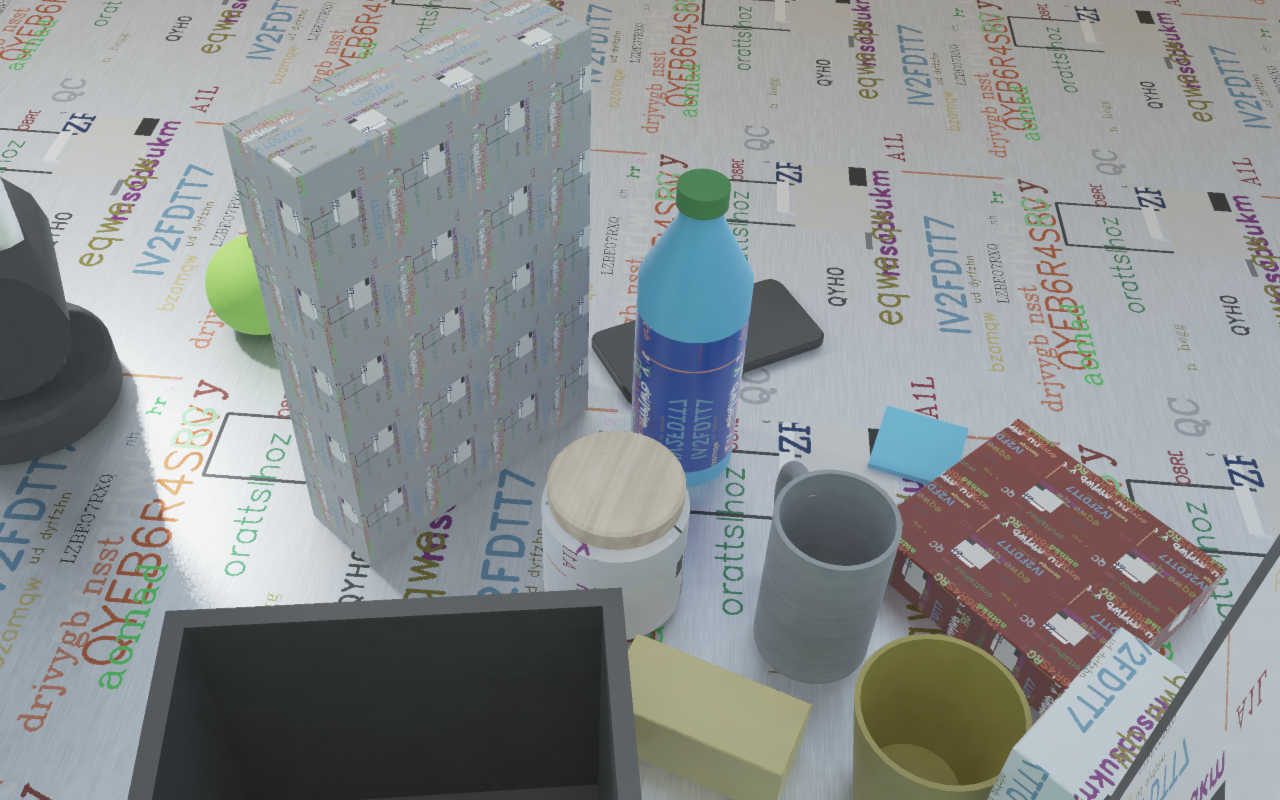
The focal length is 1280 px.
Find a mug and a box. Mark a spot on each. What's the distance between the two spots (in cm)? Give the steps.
Mug: pixel (816, 597), depth ≈ 68.1 cm
Box: pixel (426, 261), depth ≈ 67.4 cm
Gap across the image ≈ 27.3 cm
Depth gap = 68.1 - 67.4 = 0.7 cm
Distance = sqrt(gap across the image^2 + depth gap^2) = sqrt(27.3^2 + 0.7^2) = 27.3 cm
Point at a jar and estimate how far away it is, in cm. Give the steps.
Position in the image: (618, 524)
Edges: (542, 526), (686, 541)
Apparent size = sqrt((686 - 542)^2 + (541 - 526)^2) = 145 px
Physical size ≈ 8.0 cm
Depth = focal length * physical size / apparent size = 1280 * 8.0 / 145 = 70.6 cm
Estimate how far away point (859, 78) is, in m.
1.190
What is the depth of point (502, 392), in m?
0.794
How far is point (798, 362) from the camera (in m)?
0.925
